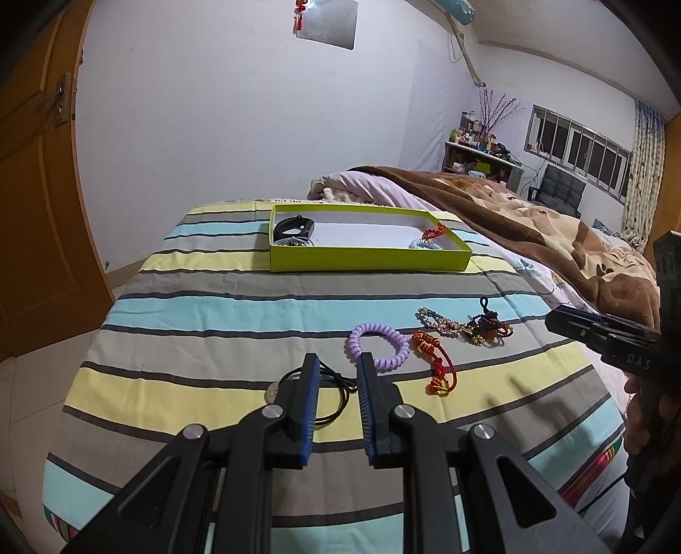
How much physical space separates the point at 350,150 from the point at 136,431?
1.71 meters

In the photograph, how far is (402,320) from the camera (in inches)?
10.15

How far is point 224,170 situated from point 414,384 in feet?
4.20

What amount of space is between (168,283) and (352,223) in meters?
0.30

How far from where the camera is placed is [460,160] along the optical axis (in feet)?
7.02

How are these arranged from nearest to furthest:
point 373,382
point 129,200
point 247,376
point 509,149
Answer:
point 373,382 < point 247,376 < point 129,200 < point 509,149

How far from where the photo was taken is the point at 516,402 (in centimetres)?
18.1

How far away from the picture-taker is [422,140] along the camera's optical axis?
6.012ft

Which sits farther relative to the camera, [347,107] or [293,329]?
[347,107]

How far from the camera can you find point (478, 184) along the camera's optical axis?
45.34 inches

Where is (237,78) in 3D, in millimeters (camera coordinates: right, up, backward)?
(-461, 992, -842)

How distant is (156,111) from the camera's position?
70.9cm

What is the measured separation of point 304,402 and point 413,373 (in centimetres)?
14.7

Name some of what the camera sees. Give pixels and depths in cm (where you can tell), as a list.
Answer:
- red knotted cord bracelet (436, 362)
- shallow lime-green box (365, 260): 31.1 cm
- striped tabletop (213, 306): 24.1 cm
- light blue spiral tie (425, 246)
- purple spiral hair tie (378, 343)
- black cord bracelet (336, 390)

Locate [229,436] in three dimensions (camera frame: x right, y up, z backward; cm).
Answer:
(-3.4, -4.5, -6.9)

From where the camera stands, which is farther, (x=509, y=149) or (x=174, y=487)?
(x=509, y=149)

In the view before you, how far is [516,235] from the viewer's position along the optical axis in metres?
0.66

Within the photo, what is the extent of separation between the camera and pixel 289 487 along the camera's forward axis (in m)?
0.12
